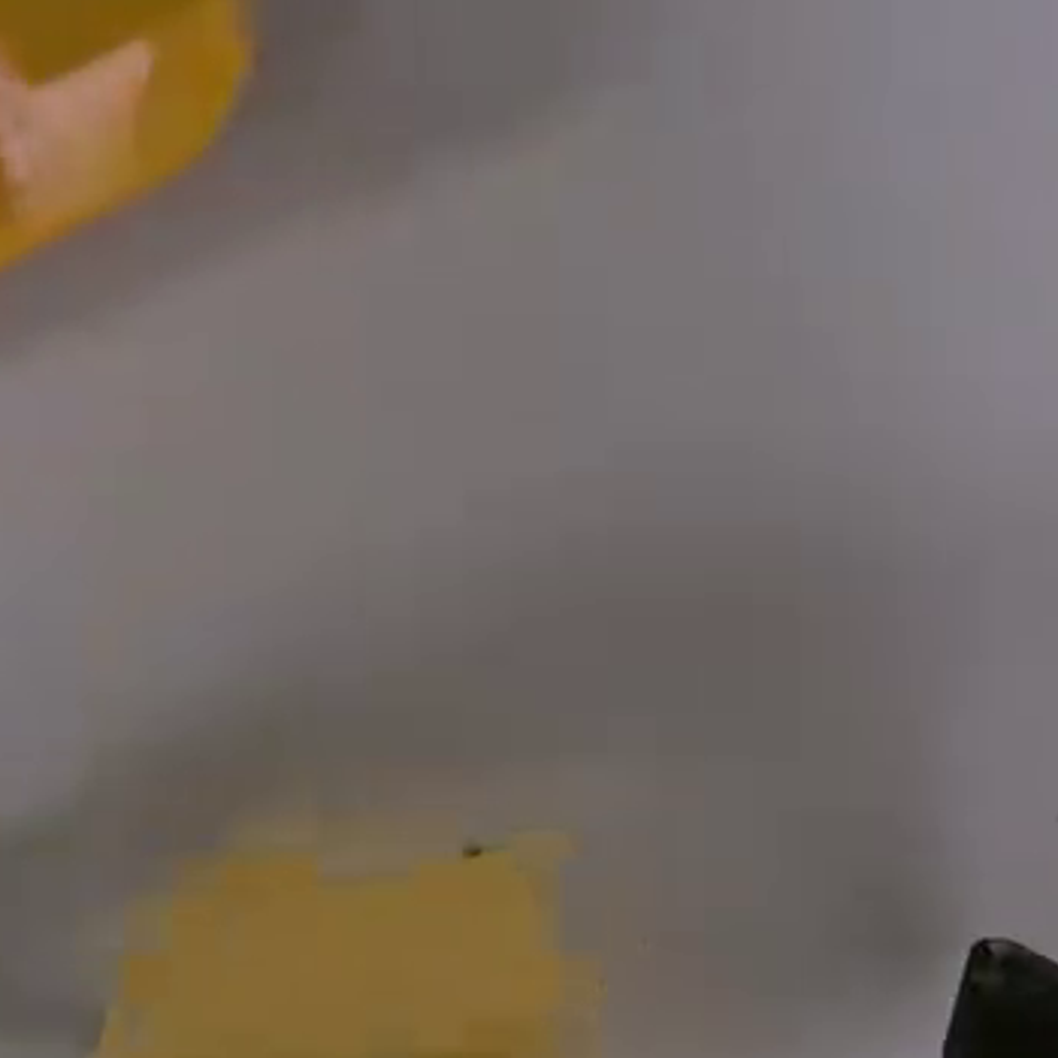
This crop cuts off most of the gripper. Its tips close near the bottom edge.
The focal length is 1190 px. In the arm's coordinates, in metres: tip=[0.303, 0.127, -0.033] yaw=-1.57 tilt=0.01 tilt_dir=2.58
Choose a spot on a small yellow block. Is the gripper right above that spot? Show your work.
Small yellow block: pixel (352, 1038)
Where the gripper would land: (378, 1016)
Offset right in the picture: about -0.002 m
Offset up in the picture: about 0.013 m
Picture right, in the arm's axes = (cos(yaw), sin(yaw)) = (cos(-1.57), sin(-1.57)) = (0.001, -1.000)
Picture up, in the arm's axes = (-sin(yaw), cos(yaw)) = (1.000, 0.001)
Move = offset right * picture right + offset up * picture up = -0.002 * (0.001, -1.000) + 0.013 * (1.000, 0.001) = (0.013, 0.002) m
New position = tip + move = (0.303, 0.127) + (0.013, 0.002) = (0.316, 0.129) m
Length of the move = sqrt(0.013^2 + 0.002^2) = 0.013 m
Lined up (within 0.02 m)? 0.013 < 0.02, so yes
